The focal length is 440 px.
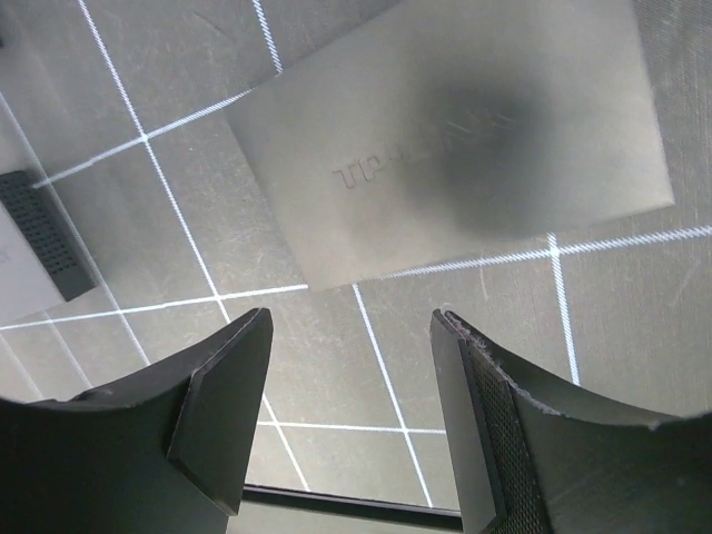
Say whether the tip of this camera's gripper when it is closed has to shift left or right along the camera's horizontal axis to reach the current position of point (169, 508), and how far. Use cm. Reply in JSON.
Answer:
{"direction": "left", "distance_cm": 3.0}

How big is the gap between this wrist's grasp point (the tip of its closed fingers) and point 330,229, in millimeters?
67

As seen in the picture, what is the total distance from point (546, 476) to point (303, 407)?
0.863 ft

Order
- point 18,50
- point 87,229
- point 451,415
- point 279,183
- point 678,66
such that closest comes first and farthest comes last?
point 451,415 < point 678,66 < point 279,183 < point 18,50 < point 87,229

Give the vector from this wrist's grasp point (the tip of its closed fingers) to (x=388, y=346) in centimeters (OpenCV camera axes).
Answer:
(2.1, 2.8, 10.4)

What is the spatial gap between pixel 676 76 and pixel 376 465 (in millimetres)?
275

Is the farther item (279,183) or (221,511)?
(279,183)

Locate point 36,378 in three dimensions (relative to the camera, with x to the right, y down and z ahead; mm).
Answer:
(-338, 118, 453)

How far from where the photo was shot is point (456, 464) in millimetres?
115

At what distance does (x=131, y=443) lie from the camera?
59 millimetres

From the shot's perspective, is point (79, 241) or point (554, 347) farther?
point (79, 241)

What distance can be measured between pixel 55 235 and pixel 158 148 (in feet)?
0.448

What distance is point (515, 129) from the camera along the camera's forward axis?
6.17 inches

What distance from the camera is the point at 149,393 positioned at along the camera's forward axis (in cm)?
7.4

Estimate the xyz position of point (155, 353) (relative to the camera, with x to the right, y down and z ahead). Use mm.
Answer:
(-163, 70, 348)

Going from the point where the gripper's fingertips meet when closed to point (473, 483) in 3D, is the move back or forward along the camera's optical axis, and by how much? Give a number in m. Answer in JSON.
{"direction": "back", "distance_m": 0.051}

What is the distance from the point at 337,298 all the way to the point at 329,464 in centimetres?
14.8

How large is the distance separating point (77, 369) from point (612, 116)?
466 millimetres

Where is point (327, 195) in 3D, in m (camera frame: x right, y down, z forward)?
(-0.014, -0.032, 0.198)

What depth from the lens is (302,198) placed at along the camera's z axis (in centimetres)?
20.4

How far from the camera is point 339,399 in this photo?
0.947 feet

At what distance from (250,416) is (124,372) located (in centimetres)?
31.5

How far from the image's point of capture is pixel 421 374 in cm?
25.3

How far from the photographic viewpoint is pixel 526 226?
0.169m

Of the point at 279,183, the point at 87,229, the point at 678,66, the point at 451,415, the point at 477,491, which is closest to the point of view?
the point at 477,491

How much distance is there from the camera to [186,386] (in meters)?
0.080

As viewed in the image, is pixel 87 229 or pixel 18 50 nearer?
pixel 18 50
